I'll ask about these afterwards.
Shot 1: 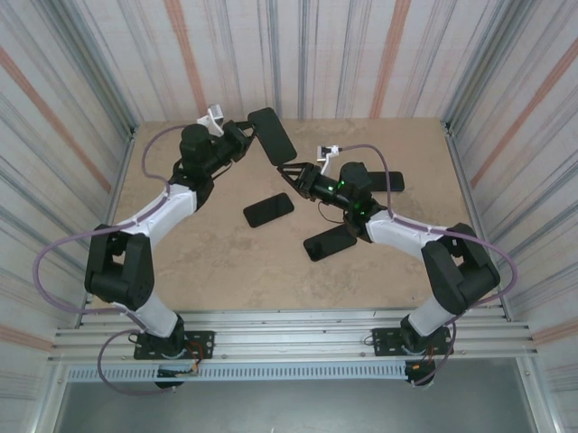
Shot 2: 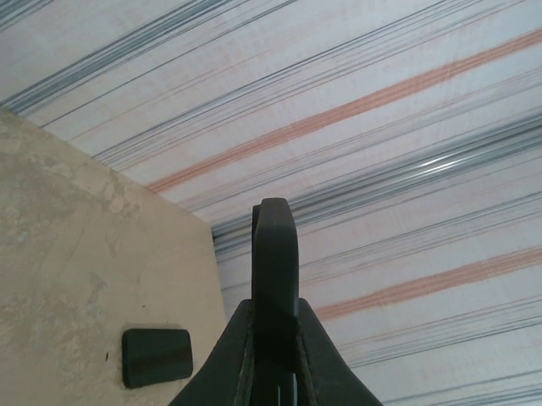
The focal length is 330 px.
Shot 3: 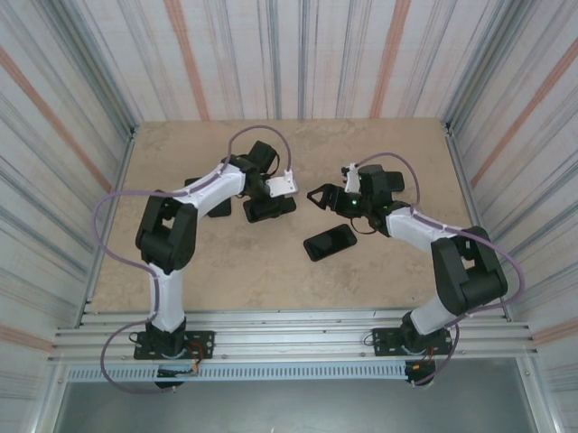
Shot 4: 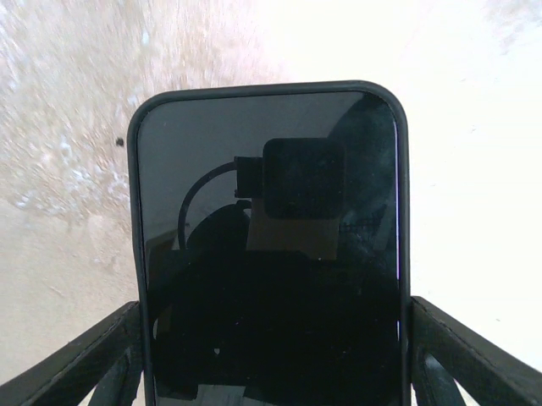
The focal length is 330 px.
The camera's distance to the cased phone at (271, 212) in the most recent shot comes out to 9 cm.
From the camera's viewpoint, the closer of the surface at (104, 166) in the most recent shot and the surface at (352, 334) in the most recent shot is the surface at (352, 334) in the most recent shot.
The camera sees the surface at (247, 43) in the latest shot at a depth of 14 cm.
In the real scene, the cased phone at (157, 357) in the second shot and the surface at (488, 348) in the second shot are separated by 61 cm, point to point.
